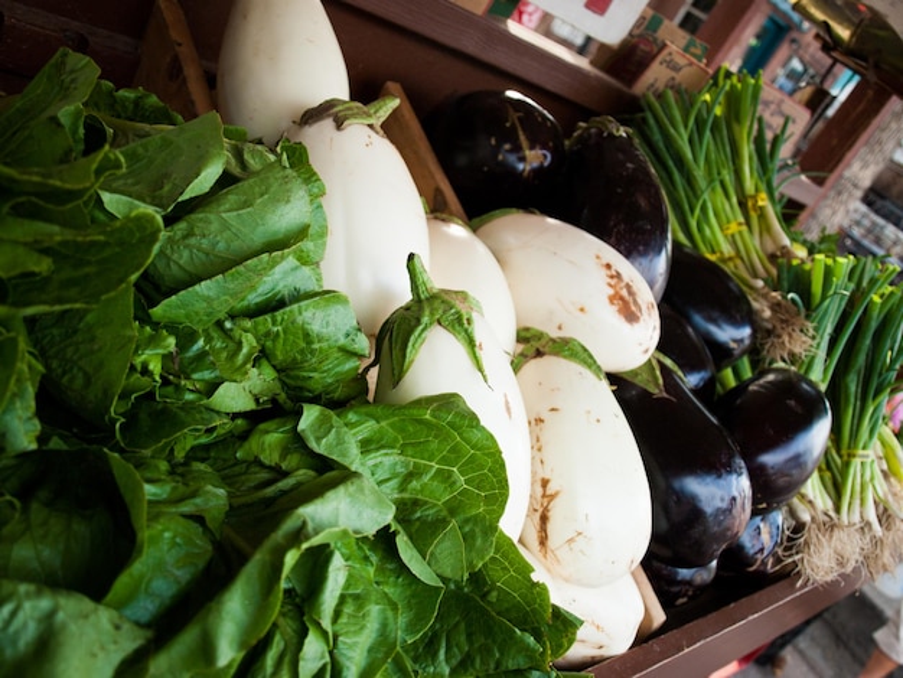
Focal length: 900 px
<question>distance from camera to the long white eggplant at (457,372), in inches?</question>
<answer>21.5 inches</answer>
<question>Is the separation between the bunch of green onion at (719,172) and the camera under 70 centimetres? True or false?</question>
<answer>false</answer>
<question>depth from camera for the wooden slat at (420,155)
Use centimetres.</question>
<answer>78.6 centimetres</answer>
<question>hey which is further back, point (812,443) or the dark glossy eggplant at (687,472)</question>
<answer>point (812,443)</answer>
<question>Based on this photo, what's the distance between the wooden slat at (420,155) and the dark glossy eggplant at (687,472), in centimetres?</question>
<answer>35.0 centimetres</answer>
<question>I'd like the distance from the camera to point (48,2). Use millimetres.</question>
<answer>663 millimetres</answer>
